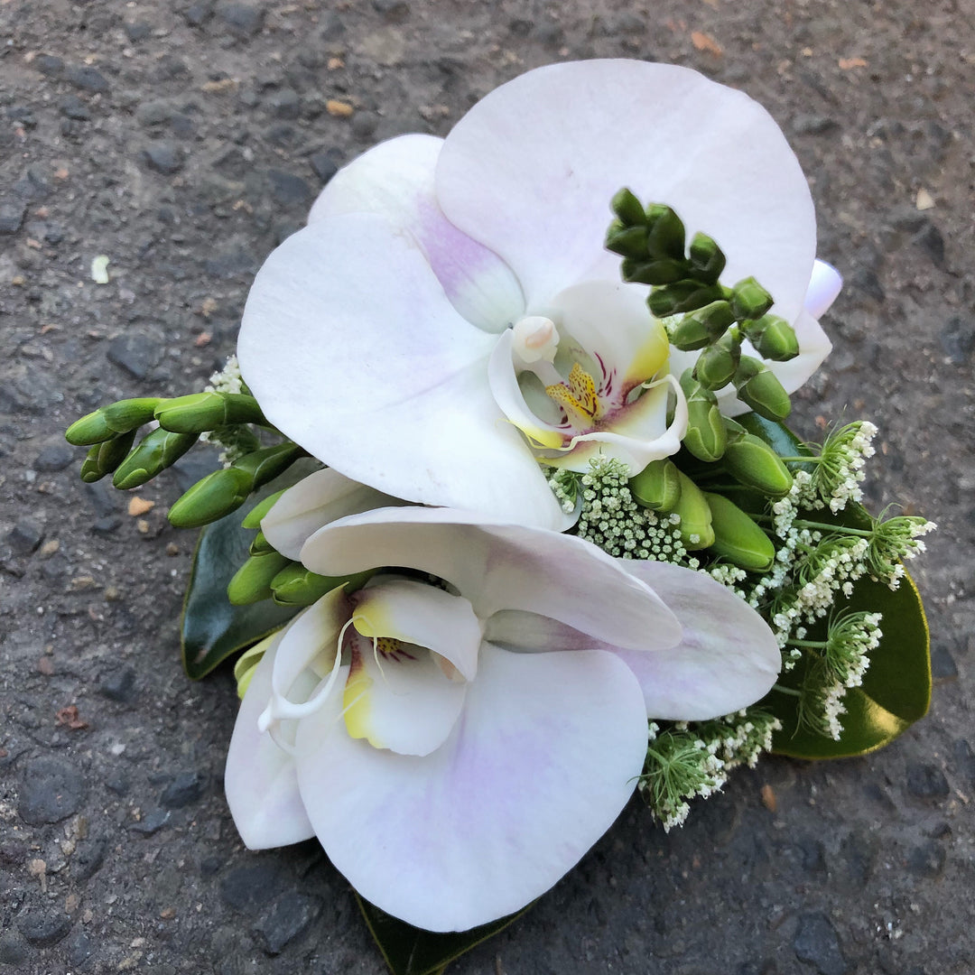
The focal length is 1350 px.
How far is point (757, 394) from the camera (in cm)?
21.4
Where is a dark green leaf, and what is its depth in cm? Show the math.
Location: (888, 662)
Opposite edges: (783, 425), (879, 747)
Span in the image = sqrt((879 - 783)^2 + (747 - 425)^2) = 336 px
Real span: about 6.5 cm
Depth = focal length * real span / span in the image = 1350 * 6.5 / 336 = 26.1 cm
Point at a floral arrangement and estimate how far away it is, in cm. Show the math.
Location: (532, 497)
Opposite edges: (394, 968), (674, 68)
Span in the image = sqrt((674 - 394)^2 + (968 - 68)^2) = 943 px
Real span: about 16.1 cm
Depth = focal length * real span / span in the image = 1350 * 16.1 / 943 = 23.0 cm
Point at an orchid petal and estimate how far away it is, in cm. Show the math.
Location: (500, 570)
Opposite edges: (321, 528), (675, 619)
Span in the image = sqrt((675 - 321)^2 + (619 - 528)^2) = 366 px
Real span: about 5.8 cm
Depth = focal length * real span / span in the image = 1350 * 5.8 / 366 = 21.4 cm
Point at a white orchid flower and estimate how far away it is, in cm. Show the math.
Location: (521, 284)
Opposite edges: (272, 422), (784, 138)
Span in the image = sqrt((784 - 272)^2 + (422 - 138)^2) = 585 px
Real span: about 9.9 cm
Depth = focal length * real span / span in the image = 1350 * 9.9 / 585 = 22.8 cm
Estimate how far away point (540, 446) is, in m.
0.229
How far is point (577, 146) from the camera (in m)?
0.229
